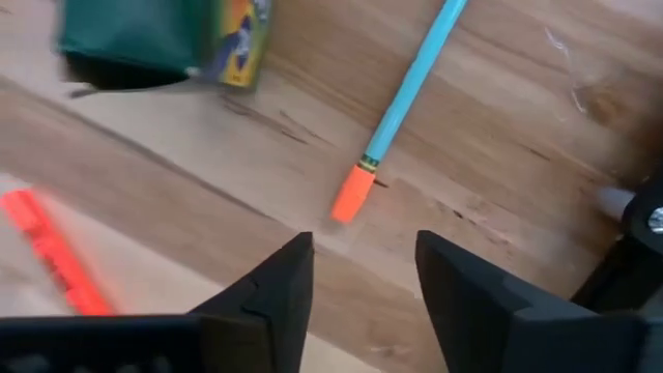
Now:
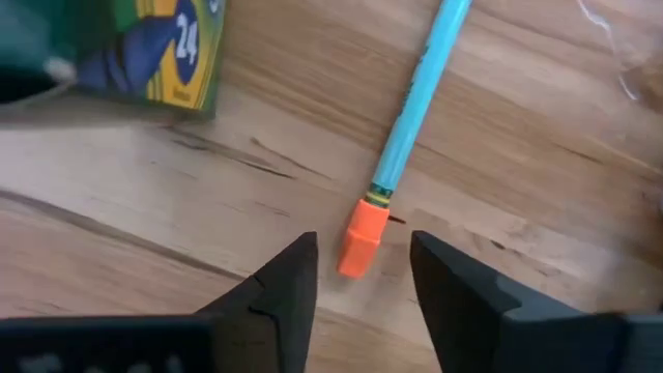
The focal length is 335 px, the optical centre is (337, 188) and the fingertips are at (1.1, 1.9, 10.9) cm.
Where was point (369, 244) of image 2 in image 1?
[357, 198]
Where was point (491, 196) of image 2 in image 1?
[456, 175]
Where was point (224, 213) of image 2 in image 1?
[254, 164]
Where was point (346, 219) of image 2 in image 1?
[342, 178]
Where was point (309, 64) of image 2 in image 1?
[327, 59]
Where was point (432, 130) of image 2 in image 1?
[415, 118]
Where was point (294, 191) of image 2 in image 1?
[307, 153]
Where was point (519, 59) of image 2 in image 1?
[491, 70]
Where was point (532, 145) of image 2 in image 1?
[495, 139]
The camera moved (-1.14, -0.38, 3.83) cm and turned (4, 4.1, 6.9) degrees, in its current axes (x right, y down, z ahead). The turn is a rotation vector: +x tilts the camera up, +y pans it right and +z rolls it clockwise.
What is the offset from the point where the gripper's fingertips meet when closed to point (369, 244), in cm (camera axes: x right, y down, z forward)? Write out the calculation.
Same point in image 1: (357, 198)
Lens distortion: small
Without the rotation = (357, 198) rotated by (-4, -4.1, -6.9) degrees = (336, 220)
Disparity in x = 336 - 369 = -33 px
Pixels from centre = 336 - 337 = -1 px
Depth = (focal length * move right - pixels from centre * move ahead) / disparity = (335 * (-1.14) - (-1) * 3.83) / (-33) = (-381.9 - (-3.83)) / (-33) = -378.07 / (-33) = 11.5 cm
Right of the camera = (x - centre x) * depth / focal length = (369 - 337) * 11.5 / 335 = 1.1 cm
Down from the camera = (y - centre y) * depth / focal length = (244 - 188) * 11.5 / 335 = 1.9 cm
Offset = (right, down, depth) - fingertips = (1.1, 1.9, 11.5) - (1.1, 1.9, 10.9) = (0.0, 0.0, 0.6) cm
Between the fingers? maybe
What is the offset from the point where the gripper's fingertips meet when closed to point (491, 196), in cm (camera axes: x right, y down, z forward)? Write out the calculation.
Same point in image 1: (456, 175)
Lens distortion: small
Without the rotation = (456, 175) rotated by (-4, -4.1, -6.9) degrees = (429, 186)
Disparity in x = 429 - 491 = -62 px
Pixels from centre = 429 - 337 = 92 px
Depth = (focal length * move right - pixels from centre * move ahead) / disparity = (335 * (-1.14) - 92 * 3.83) / (-62) = (-381.9 - 352.36) / (-62) = -734.26 / (-62) = 11.8 cm
Right of the camera = (x - centre x) * depth / focal length = (491 - 337) * 11.8 / 335 = 5.4 cm
Down from the camera = (y - centre y) * depth / focal length = (196 - 188) * 11.8 / 335 = 0.3 cm
Offset = (right, down, depth) - fingertips = (5.4, 0.3, 11.8) - (1.1, 1.9, 10.9) = (4.3, -1.6, 0.9) cm
Between the fingers? maybe
